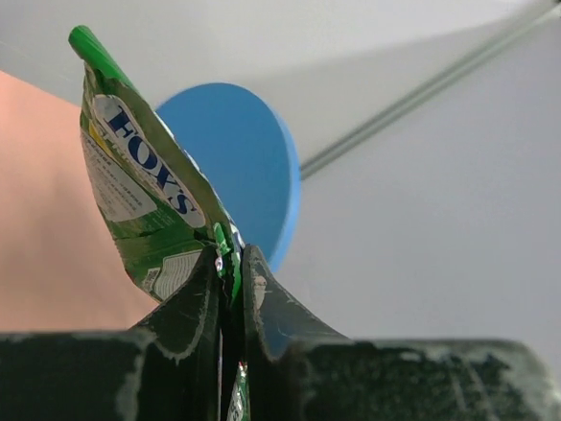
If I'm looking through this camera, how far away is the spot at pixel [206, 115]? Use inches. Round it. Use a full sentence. Along the camera's viewing axis, the spot at pixel [206, 115] is 13 inches out.
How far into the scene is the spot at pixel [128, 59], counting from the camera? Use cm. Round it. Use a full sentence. The z-distance from the camera to the spot at pixel [128, 59] is 63 centimeters.
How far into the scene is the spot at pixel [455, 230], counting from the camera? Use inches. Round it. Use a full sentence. The distance from the camera to the spot at pixel [455, 230] is 32 inches.
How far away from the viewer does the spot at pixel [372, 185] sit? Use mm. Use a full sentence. From where the picture was taken, the spot at pixel [372, 185] is about 922 millimeters away.
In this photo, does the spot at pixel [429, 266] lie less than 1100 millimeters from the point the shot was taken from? yes
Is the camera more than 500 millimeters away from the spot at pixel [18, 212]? no
